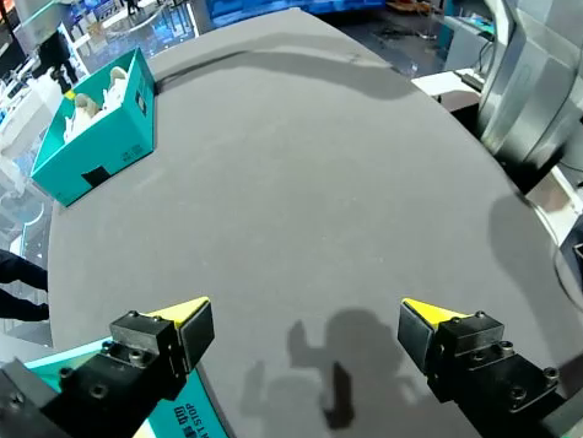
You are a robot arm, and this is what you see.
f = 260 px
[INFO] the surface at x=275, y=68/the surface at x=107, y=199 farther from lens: surface at x=275, y=68
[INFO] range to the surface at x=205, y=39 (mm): 767
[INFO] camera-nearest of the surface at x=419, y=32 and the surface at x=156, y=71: surface at x=156, y=71
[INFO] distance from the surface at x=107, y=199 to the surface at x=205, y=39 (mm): 699
